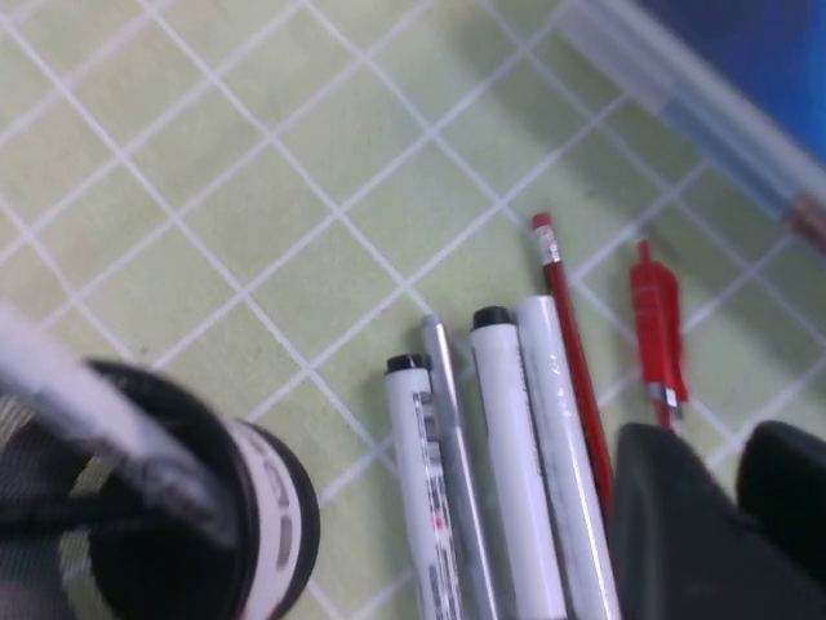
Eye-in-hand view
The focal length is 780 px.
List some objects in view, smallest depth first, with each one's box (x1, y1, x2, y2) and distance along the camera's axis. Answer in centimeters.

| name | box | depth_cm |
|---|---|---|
| white stick | [0, 301, 236, 546] | 17.4 |
| clear plastic container | [559, 0, 826, 244] | 23.6 |
| white marker | [471, 306, 568, 620] | 25.3 |
| white marker | [518, 296, 621, 620] | 25.6 |
| silver pen | [422, 314, 501, 620] | 26.4 |
| white marker | [385, 354, 463, 620] | 26.8 |
| red pencil | [532, 213, 613, 518] | 27.7 |

